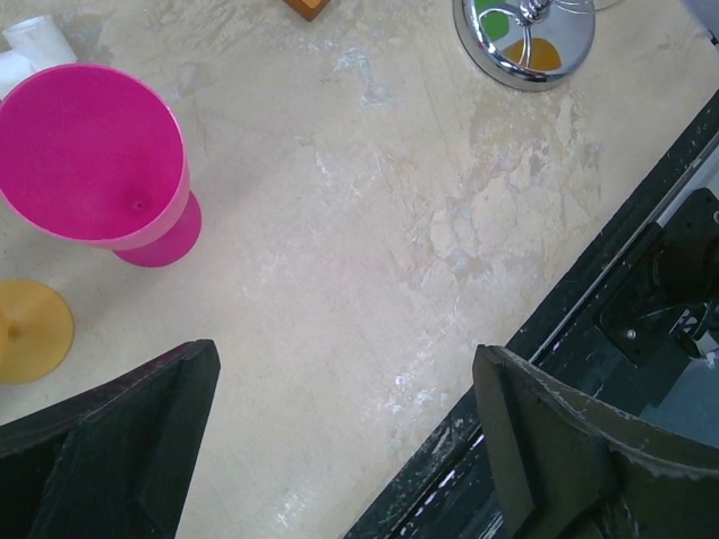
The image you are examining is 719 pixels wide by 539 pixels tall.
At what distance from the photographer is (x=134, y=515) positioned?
96 mm

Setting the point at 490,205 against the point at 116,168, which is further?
the point at 490,205

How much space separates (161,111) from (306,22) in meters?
0.237

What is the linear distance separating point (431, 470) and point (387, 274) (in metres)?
0.175

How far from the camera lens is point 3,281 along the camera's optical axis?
0.355m

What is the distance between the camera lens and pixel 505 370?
0.381ft

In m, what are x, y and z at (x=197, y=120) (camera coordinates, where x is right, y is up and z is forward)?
(-0.132, 0.121, 0.399)

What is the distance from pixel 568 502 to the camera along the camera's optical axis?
3.15 inches

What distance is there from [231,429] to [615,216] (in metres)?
0.417

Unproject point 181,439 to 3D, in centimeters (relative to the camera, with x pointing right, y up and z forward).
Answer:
(-4.4, -4.2, 12.1)

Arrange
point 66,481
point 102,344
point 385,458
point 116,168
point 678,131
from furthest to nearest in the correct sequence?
point 678,131 → point 385,458 → point 102,344 → point 116,168 → point 66,481

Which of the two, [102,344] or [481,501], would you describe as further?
[481,501]

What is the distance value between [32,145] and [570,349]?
44.4 centimetres

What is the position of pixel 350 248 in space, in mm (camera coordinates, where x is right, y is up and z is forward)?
(-8, 18, 420)

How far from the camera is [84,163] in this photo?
28.4cm

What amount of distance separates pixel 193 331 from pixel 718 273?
0.423 meters

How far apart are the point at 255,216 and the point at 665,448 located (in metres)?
0.366

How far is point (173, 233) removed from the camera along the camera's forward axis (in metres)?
0.373

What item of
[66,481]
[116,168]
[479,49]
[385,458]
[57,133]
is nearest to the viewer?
[66,481]

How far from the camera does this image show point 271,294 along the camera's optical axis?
401 mm

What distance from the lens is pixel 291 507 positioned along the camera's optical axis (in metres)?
0.392

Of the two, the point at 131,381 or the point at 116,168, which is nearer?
the point at 131,381

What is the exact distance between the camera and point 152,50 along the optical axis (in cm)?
39.5
